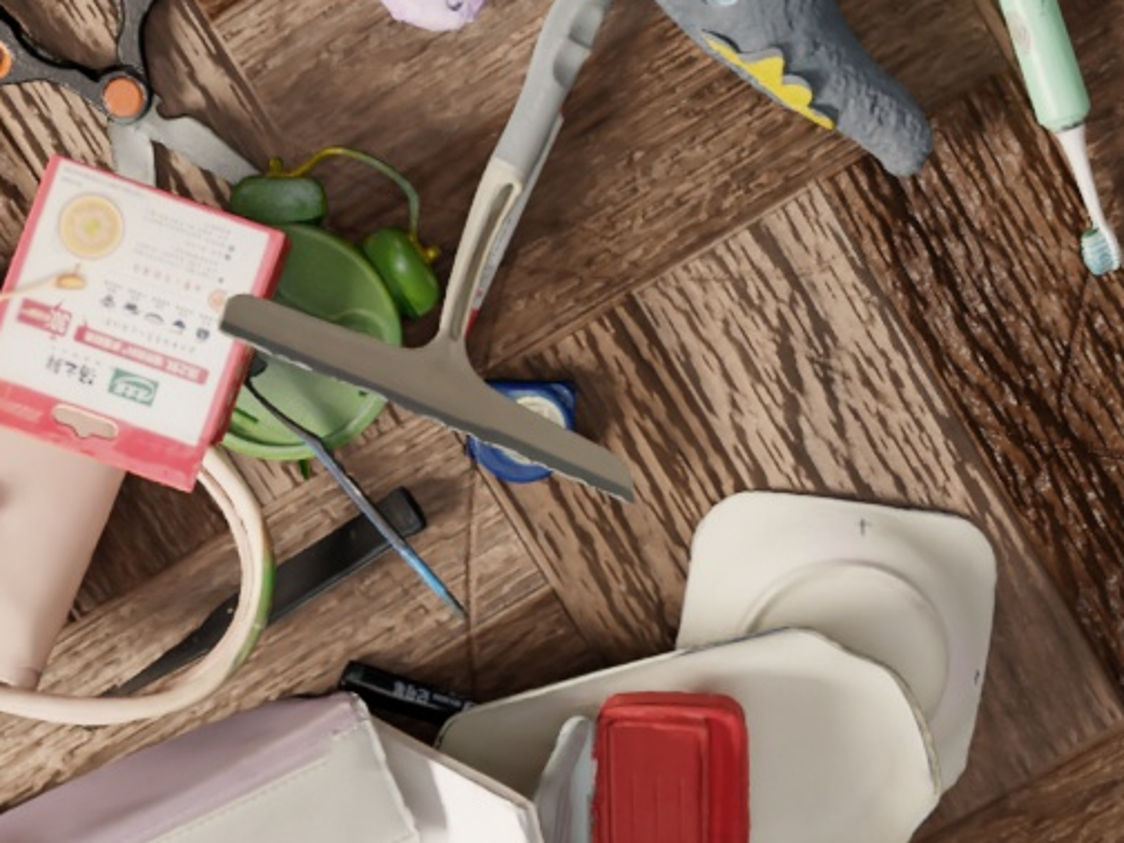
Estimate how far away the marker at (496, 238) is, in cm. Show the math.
Opposite edges: (553, 114), (457, 339)
Real size across the view ≈ 12.2 cm
Apparent size = √((553 − 457)² + (339 − 114)²) = 245 px
Focal length ≈ 2050 px
Distance = focal length × real size ÷ apparent size = 2050 × 12.2 ÷ 245 = 102.1 cm
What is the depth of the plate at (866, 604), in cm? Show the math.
Opposite edges: (683, 606), (988, 659)
Real size across the view ≈ 16.0 cm
Apparent size = √((988 − 683)² + (659 − 606)²) = 310 px
Distance = focal length × real size ÷ apparent size = 2050 × 16.0 ÷ 310 = 105.8 cm
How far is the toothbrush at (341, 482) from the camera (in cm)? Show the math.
Opposite edges: (250, 358), (459, 617)
Real size across the view ≈ 16.1 cm
Apparent size = √((459 − 250)² + (617 − 358)²) = 333 px
Distance = focal length × real size ÷ apparent size = 2050 × 16.1 ÷ 333 = 99.1 cm
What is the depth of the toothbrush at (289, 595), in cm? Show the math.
Opposite edges: (115, 695), (418, 504)
Real size across the view ≈ 18.5 cm
Apparent size = √((418 − 115)² + (695 − 504)²) = 358 px
Distance = focal length × real size ÷ apparent size = 2050 × 18.5 ÷ 358 = 105.9 cm
